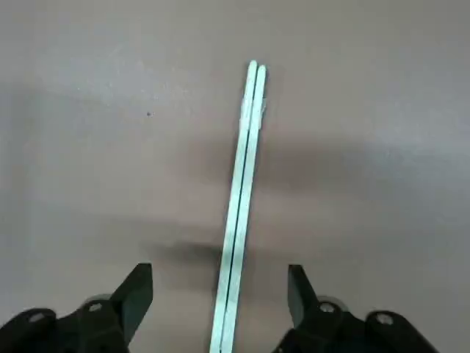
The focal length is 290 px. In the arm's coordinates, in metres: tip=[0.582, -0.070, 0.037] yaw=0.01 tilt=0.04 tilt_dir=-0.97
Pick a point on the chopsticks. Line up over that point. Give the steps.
Chopsticks: pixel (241, 199)
Spot straight below the gripper: (223, 247)
Error right in the picture ≈ 0.012 m
Error up in the picture ≈ 0.032 m
Picture right, in the arm's axes = (cos(yaw), sin(yaw)) = (cos(0.01), sin(0.01)) = (1.000, 0.010)
Picture up, in the arm's axes = (-sin(yaw), cos(yaw)) = (-0.010, 1.000)
Move = error right × picture right + error up × picture up = 0.012 × (1.000, 0.010) + 0.032 × (-0.010, 1.000) = (0.012, 0.032) m
New position = tip + move = (0.582, -0.070) + (0.012, 0.032) = (0.594, -0.038) m
Distance to move = √(0.012² + 0.032²) = 0.034 m
Lined up before moving (within 0.02 m)? 0.034 ≥ 0.02, so no
